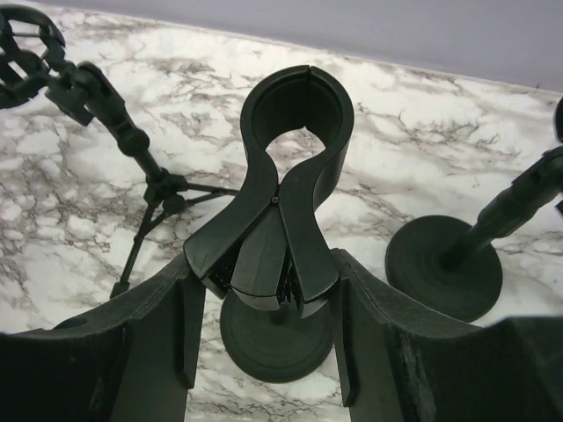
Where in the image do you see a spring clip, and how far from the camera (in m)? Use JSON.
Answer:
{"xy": [295, 105], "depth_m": 0.159}

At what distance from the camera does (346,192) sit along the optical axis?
1.271 feet

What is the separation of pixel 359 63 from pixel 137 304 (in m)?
0.472

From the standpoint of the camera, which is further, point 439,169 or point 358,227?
point 439,169

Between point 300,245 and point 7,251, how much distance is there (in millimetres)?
402

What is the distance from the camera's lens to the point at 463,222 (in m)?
0.351

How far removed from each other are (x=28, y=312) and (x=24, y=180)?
166mm

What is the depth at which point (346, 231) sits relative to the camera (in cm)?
36.6

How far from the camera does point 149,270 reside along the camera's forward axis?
357 millimetres

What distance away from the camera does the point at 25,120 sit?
45.6 cm

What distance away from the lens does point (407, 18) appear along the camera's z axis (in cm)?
42.5

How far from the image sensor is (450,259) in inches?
12.34

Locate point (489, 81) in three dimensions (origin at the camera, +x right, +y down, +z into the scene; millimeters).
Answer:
(272, -174, 452)

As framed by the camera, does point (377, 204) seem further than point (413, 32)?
No

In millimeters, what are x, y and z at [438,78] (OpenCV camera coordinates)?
(207, -179, 457)

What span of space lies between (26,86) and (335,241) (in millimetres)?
284

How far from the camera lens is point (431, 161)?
15.77 inches
